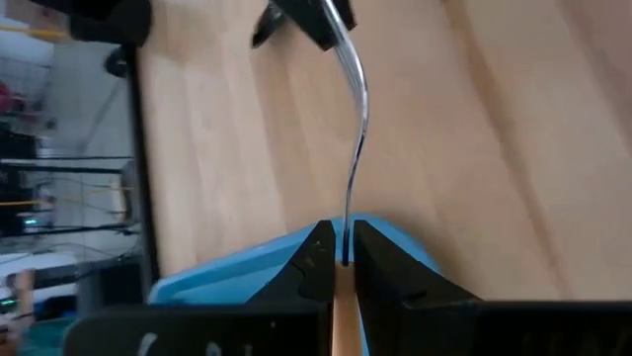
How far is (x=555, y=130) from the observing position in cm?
16.2

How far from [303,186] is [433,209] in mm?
120

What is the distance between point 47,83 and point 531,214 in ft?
23.06

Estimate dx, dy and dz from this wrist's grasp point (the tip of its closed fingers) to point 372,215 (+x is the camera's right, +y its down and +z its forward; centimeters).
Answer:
(3.0, 0.6, 12.7)

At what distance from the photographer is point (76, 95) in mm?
4170

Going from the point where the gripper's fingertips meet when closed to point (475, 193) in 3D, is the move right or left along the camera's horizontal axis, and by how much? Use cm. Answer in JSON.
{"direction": "right", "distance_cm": 8.3}

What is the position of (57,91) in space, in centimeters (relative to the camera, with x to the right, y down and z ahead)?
(-403.7, -138.8, 489.6)

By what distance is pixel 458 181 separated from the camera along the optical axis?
195mm

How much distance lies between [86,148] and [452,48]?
4560 millimetres

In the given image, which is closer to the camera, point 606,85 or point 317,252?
point 317,252

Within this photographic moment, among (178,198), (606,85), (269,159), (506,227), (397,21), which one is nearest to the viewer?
(606,85)

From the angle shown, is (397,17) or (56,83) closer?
(397,17)

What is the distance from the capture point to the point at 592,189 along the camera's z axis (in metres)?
0.15

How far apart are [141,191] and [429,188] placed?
1.568 feet

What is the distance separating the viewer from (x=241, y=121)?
356 mm

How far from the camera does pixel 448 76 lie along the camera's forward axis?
7.86 inches

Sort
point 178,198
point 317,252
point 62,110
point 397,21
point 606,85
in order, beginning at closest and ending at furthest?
point 317,252
point 606,85
point 397,21
point 178,198
point 62,110

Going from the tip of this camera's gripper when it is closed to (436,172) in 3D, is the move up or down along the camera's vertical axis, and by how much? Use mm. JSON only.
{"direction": "up", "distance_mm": 25}

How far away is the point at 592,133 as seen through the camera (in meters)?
0.15

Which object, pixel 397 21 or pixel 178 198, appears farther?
pixel 178 198

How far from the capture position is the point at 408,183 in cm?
21.8

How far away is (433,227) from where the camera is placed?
0.674ft

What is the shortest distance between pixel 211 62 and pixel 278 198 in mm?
214

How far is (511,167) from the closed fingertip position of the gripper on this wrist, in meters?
0.12

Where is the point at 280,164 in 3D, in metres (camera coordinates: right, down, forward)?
(-0.036, -0.016, 0.309)

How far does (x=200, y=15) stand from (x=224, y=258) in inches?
12.67

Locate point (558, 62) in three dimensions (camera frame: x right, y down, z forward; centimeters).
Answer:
(12.3, -6.0, 16.1)
